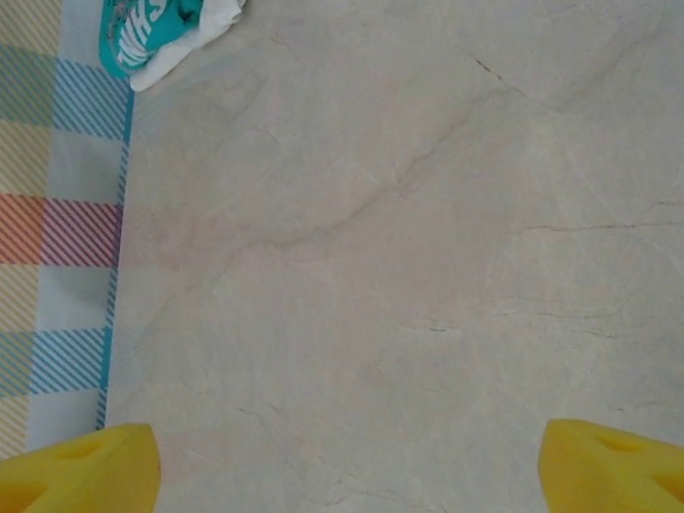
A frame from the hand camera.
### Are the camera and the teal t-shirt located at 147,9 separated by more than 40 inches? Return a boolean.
False

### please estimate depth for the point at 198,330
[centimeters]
43.0 centimeters.

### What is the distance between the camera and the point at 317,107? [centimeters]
30.9 centimeters.

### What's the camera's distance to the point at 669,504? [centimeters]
6.2 centimeters.

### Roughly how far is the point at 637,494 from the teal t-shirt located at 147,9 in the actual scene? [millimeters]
472 millimeters.

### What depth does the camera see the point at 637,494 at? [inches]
2.5 inches.

